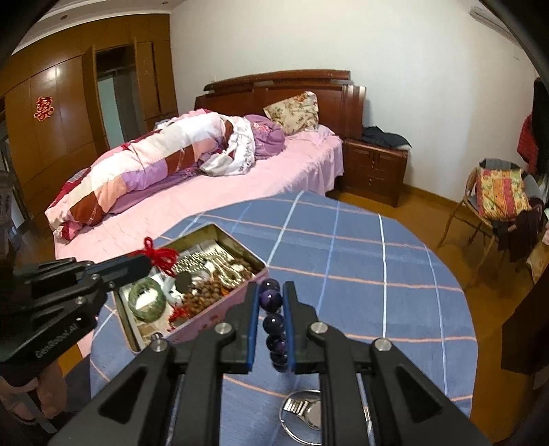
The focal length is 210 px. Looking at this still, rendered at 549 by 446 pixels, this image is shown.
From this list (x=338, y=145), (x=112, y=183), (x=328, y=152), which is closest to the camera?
(x=112, y=183)

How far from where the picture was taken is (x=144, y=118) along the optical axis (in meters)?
2.177

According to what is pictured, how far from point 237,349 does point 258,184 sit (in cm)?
86.6

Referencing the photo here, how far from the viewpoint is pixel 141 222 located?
706mm

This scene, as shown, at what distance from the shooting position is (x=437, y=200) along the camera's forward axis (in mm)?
1495

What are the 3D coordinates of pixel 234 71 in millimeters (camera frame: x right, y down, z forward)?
(-374, -1866, 1859)

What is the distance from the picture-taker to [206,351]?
6.3cm

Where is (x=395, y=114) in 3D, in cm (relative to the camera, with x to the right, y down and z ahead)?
(109.6, -103.1, 134.8)

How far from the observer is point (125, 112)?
225.8 centimetres

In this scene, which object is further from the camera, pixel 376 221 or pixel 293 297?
pixel 376 221

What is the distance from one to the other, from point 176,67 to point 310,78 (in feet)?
7.071

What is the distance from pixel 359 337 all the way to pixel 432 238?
1.414 meters

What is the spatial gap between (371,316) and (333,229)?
0.589 feet

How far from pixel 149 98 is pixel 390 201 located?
3.122 m

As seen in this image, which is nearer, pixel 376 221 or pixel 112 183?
pixel 376 221

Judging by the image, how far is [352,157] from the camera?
1.461m

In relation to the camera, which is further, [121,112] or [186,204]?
[121,112]

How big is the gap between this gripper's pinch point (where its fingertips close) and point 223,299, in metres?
0.110

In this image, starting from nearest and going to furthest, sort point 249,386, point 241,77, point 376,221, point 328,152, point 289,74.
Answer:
point 249,386, point 376,221, point 328,152, point 289,74, point 241,77

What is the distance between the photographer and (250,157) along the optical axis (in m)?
1.020

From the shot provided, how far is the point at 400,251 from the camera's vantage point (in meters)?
0.305

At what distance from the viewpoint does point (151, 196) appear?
0.870 meters

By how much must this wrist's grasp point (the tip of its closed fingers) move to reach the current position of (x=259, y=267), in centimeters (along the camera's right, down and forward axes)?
(-1.1, 0.8, 15.0)

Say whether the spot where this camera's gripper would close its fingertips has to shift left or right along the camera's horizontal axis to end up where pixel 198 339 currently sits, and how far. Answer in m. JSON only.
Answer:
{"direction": "left", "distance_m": 0.027}

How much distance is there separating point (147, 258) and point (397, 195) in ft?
5.620

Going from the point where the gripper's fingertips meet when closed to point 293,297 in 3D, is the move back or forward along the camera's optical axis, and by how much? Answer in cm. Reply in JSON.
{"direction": "back", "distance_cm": 2.9}

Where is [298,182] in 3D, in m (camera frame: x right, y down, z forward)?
(0.152, -0.255, 1.000)
